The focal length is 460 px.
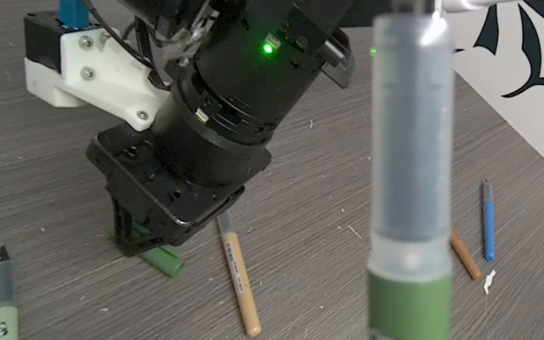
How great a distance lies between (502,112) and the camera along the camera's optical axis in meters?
0.723

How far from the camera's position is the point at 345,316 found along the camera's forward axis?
1.220 feet

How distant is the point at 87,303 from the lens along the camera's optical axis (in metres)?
0.339

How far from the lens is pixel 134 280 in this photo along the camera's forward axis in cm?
35.5

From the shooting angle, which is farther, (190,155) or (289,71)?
(190,155)

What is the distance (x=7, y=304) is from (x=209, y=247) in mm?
124

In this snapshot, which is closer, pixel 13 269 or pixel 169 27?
pixel 169 27

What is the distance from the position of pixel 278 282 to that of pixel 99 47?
7.66 inches

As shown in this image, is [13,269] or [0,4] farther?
[0,4]

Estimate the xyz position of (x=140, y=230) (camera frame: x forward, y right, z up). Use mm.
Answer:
(348, -83, -39)

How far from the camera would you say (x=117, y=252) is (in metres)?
0.367

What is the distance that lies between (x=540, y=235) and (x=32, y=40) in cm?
50.9

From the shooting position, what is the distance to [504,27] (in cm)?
68.6

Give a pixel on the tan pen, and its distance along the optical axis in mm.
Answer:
(239, 284), 361 mm

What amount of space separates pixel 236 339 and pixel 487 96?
1.983ft

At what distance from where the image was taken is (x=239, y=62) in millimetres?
242

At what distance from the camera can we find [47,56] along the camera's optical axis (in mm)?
314

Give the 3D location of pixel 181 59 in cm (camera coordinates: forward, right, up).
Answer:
(28.2, -4.5, 5.7)
